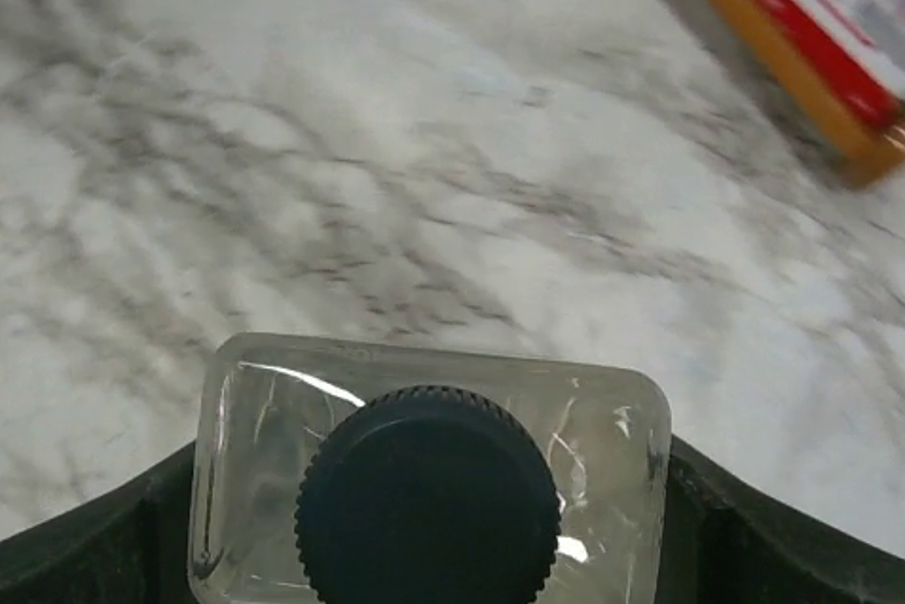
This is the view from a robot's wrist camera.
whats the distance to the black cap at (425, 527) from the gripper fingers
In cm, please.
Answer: 5.0
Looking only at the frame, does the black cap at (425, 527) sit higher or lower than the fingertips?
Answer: lower
